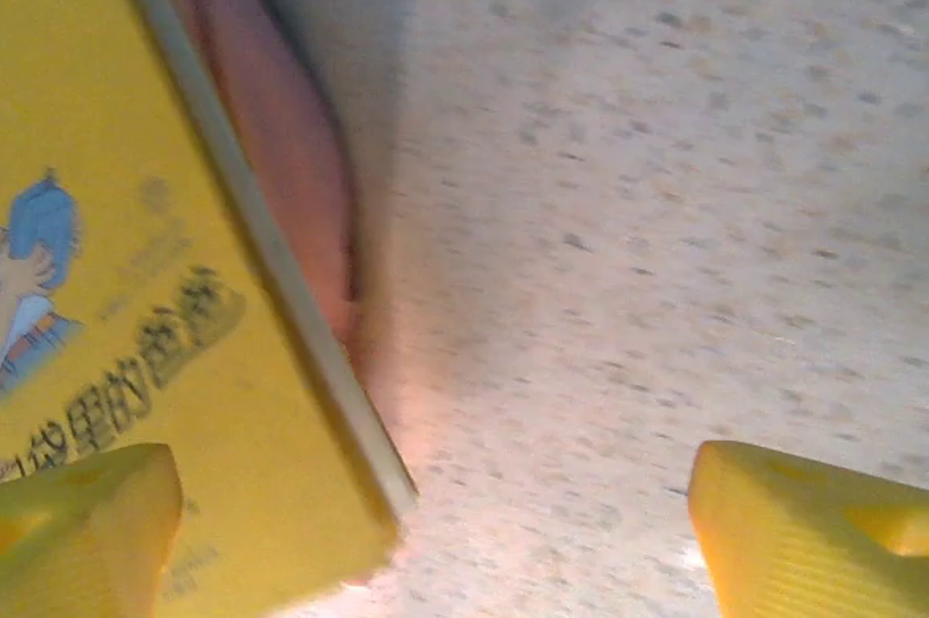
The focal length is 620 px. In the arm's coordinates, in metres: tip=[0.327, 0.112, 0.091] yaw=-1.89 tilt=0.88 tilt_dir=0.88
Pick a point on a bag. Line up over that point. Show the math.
Bag: pixel (287, 143)
Where the gripper would land: (691, 348)
Gap right in the picture ≈ -0.144 m
Gap up in the picture ≈ 0.048 m
Picture right, in the arm's axes = (cos(yaw), sin(yaw)) = (cos(-1.89), sin(-1.89)) = (-0.314, -0.949)
Picture up, in the arm's axes = (-sin(yaw), cos(yaw)) = (0.949, -0.314)
Move = gap right · picture right + gap up · picture up = -0.144 · (-0.314, -0.949) + 0.048 · (0.949, -0.314) = (0.091, 0.122) m
Goal = tip + move = (0.327, 0.112) + (0.091, 0.122) = (0.418, 0.234) m
Distance to move = √(0.091² + 0.122²) = 0.152 m
Lined up already (within 0.02 m)? 0.152 ≥ 0.02, so no
